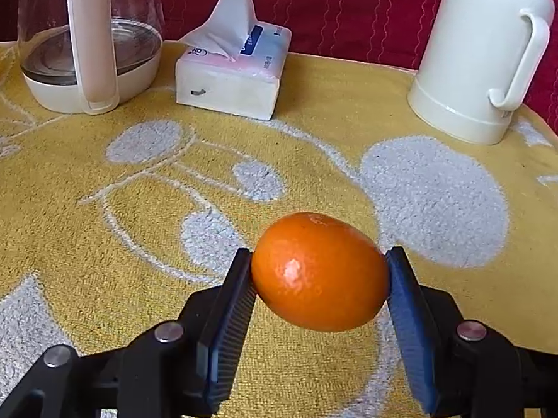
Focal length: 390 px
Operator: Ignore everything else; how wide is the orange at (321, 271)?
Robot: 1.6 inches
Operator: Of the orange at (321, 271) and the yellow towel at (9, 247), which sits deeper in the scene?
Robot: The yellow towel
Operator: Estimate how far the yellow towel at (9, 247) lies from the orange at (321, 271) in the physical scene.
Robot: 8.0 inches
